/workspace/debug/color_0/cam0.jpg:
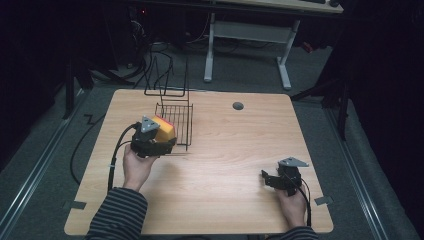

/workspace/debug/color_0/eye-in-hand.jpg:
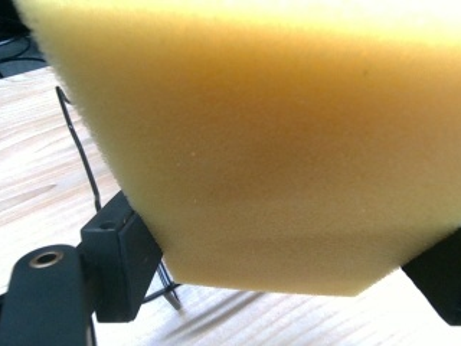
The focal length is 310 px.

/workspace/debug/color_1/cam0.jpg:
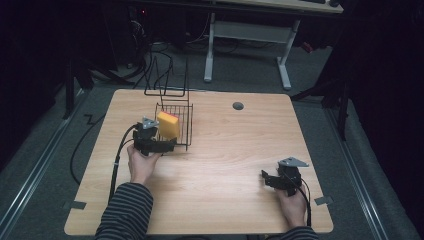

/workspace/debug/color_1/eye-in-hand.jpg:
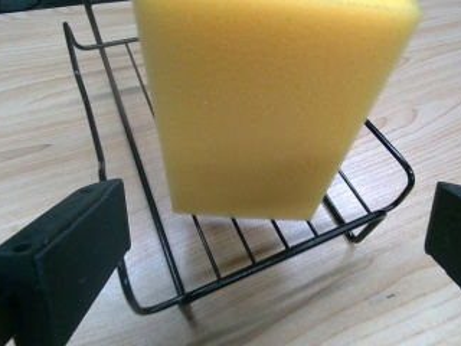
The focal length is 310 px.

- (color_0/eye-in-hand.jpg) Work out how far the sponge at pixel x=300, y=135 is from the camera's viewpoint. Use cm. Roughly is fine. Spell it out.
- four centimetres
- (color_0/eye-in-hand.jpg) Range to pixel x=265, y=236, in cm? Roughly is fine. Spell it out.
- six centimetres
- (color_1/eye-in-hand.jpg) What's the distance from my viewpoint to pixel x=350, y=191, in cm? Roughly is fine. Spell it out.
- twenty-one centimetres
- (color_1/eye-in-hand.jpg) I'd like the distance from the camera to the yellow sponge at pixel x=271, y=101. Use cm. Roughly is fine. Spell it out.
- ten centimetres
